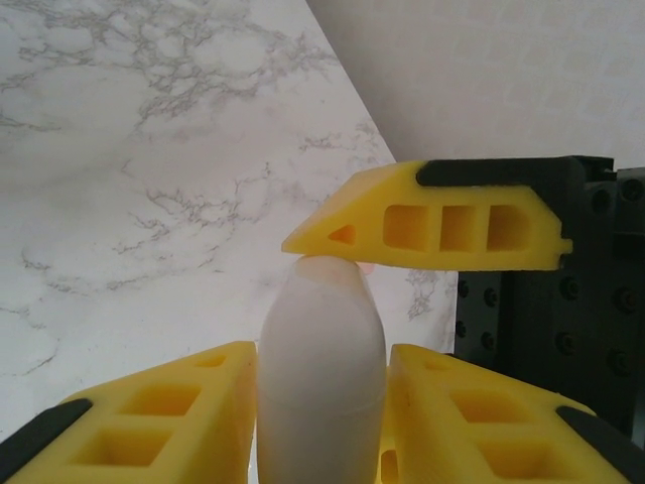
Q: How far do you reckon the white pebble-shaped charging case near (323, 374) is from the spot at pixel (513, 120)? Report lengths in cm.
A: About 63.5 centimetres apart.
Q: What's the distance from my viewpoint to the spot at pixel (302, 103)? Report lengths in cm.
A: Roughly 52.2 centimetres from the viewpoint.
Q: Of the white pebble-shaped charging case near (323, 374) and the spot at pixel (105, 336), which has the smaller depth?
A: the white pebble-shaped charging case near (323, 374)
